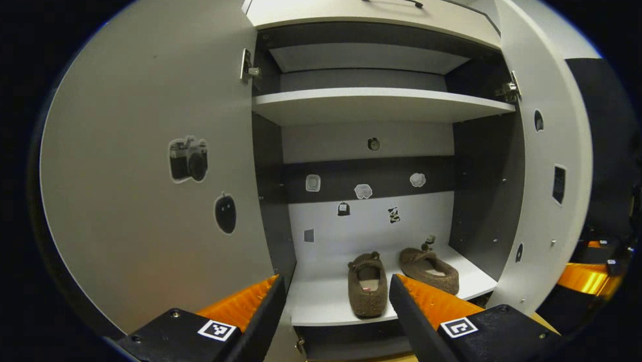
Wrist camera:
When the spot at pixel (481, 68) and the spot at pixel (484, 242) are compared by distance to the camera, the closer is the spot at pixel (481, 68).
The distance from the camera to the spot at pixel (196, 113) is 0.142 m.
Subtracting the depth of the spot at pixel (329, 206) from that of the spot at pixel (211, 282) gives -0.436 m.
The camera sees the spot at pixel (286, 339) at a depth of 0.266 m.
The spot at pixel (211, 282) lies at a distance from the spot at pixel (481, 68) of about 0.632 m.
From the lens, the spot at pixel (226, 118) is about 0.196 m away.
